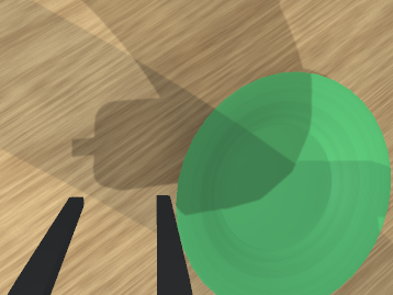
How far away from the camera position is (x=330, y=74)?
0.732 feet

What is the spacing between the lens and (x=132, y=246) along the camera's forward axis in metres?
0.189

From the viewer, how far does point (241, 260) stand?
0.210 meters

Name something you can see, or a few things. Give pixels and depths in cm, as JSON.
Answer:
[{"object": "plate", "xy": [283, 192], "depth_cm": 22.0}]

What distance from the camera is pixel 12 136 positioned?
0.493 ft

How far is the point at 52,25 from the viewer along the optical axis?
14.7 centimetres

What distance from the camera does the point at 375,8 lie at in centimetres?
22.7

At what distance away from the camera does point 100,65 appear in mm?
161

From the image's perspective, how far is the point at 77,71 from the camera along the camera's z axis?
0.157m
